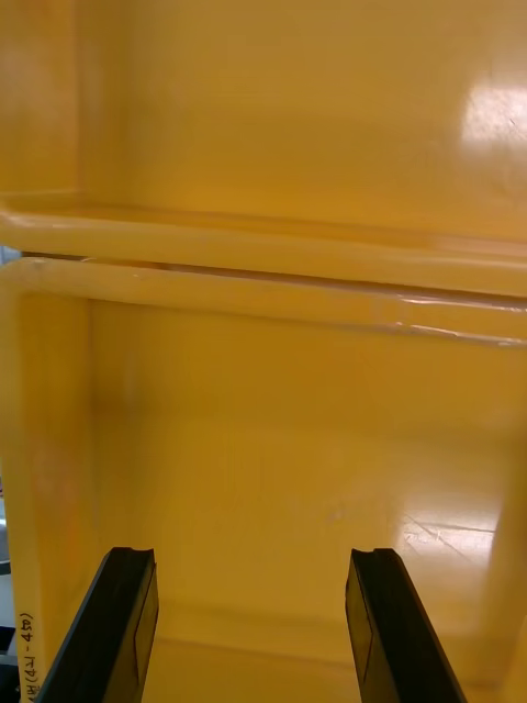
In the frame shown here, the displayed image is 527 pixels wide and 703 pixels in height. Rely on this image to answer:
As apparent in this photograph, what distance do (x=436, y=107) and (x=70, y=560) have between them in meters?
0.33

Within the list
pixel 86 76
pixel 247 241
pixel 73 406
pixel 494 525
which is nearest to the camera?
pixel 247 241

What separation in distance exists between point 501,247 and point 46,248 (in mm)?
215

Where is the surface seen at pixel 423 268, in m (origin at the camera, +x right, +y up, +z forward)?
(0.066, 0.032, 0.169)

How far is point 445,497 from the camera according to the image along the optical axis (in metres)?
0.27

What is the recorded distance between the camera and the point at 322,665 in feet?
1.04

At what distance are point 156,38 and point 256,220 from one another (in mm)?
97

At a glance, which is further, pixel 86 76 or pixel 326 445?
pixel 326 445

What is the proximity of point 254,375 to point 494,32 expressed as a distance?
20.3cm

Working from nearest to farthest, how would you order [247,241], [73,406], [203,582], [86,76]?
[247,241] → [86,76] → [73,406] → [203,582]

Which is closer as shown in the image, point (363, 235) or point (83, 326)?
point (363, 235)

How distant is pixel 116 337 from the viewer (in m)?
0.25

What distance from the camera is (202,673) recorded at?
0.31 metres

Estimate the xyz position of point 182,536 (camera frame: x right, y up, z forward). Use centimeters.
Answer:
(-4.9, -12.7, 29.5)

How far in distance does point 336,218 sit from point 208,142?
76mm

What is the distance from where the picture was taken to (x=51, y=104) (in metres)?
0.20

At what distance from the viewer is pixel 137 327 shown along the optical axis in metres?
0.25

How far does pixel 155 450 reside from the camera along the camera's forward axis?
0.28m

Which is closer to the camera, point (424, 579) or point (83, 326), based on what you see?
point (83, 326)

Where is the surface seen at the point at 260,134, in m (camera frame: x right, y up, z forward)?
(0.003, 0.109, 0.216)

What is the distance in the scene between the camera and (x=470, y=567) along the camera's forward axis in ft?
0.95

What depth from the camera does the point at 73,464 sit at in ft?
0.84

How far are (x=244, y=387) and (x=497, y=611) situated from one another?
0.24 metres
